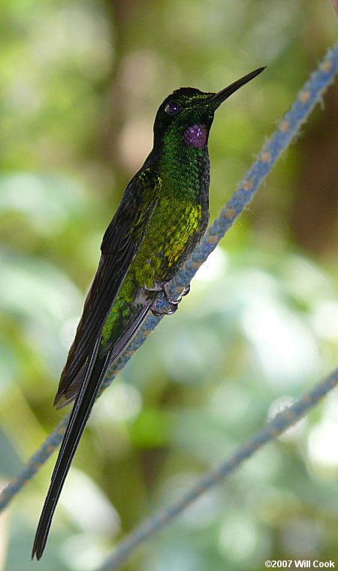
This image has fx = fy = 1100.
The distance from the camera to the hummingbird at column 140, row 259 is 0.342m.
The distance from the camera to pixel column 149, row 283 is 0.341m.
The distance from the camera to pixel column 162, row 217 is 0.336m.
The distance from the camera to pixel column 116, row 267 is 0.316m.
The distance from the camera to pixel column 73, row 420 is 0.289m.
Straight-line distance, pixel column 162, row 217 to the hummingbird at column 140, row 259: 0.016m.
